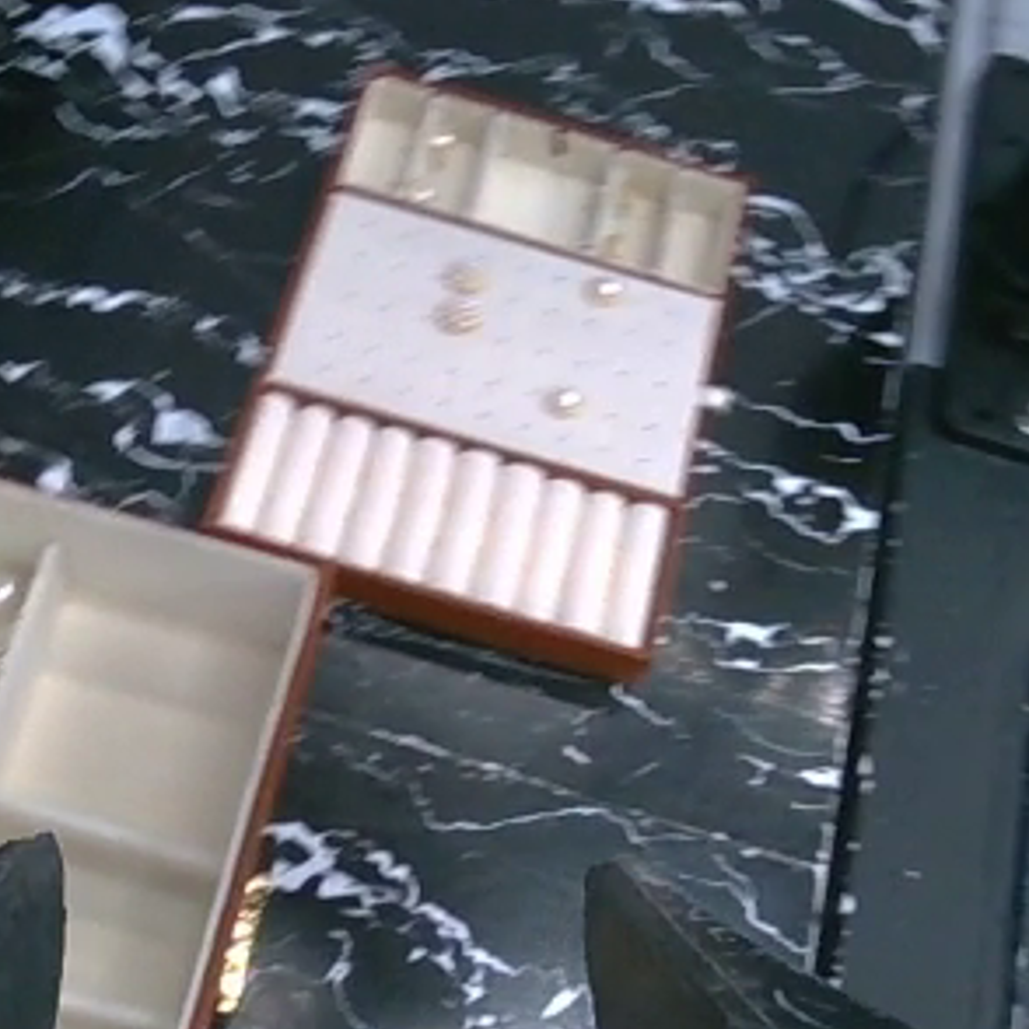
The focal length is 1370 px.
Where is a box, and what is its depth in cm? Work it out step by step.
Position in the image: (470, 425)
Edge pixels: (285, 311), (693, 436)
Span in the image = sqrt((693 - 285)^2 + (436 - 311)^2) = 427 px
True span: about 15.1 cm
Distance from the camera = focal length * true span / span in the image = 1370 * 15.1 / 427 = 48.4 cm
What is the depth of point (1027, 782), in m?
0.476
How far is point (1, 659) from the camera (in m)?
0.443
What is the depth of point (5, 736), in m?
0.424
